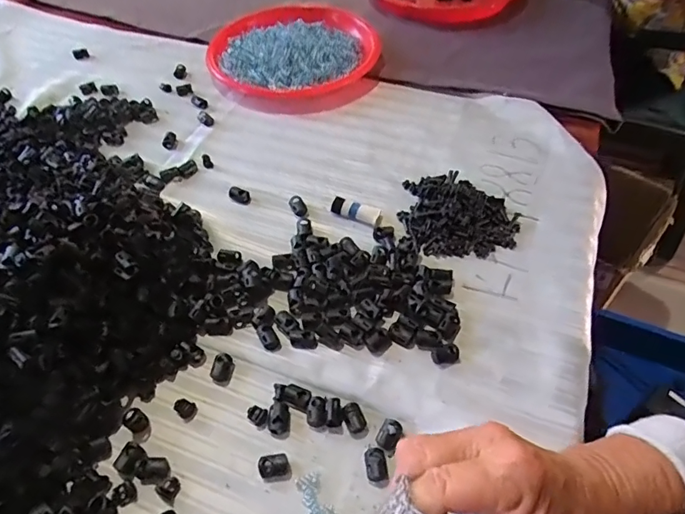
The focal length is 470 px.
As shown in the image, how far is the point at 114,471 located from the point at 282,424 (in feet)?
0.38

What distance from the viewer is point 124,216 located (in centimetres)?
40.8

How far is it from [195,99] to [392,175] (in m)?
0.27

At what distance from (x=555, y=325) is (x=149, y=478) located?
0.32 meters

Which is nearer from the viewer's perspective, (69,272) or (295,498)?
(295,498)

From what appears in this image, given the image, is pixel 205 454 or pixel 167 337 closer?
pixel 205 454

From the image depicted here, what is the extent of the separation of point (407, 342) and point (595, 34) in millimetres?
479

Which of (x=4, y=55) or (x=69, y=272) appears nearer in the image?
(x=69, y=272)

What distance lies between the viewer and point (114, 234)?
38.6 cm

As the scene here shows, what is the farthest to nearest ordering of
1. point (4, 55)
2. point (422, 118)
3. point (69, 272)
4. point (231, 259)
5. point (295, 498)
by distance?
point (4, 55), point (422, 118), point (231, 259), point (69, 272), point (295, 498)

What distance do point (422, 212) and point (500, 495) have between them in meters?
0.27

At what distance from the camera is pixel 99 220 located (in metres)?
0.39

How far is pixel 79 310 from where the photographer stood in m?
0.35

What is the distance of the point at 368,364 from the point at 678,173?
78.6cm

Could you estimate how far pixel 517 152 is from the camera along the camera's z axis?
49.5 centimetres

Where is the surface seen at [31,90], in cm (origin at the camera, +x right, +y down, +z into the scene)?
(-39.5, -21.1, 60.3)

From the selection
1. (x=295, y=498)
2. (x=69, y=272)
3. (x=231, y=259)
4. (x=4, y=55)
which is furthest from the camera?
(x=4, y=55)

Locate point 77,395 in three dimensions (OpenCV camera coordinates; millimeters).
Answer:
(-185, 97, 329)

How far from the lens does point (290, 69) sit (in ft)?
1.95

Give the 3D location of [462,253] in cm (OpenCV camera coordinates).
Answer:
(10.9, -0.3, 42.4)

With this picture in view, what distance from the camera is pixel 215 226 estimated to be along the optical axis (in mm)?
452

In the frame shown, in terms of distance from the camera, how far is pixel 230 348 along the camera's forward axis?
1.224 feet

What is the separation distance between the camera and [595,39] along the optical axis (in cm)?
58.1
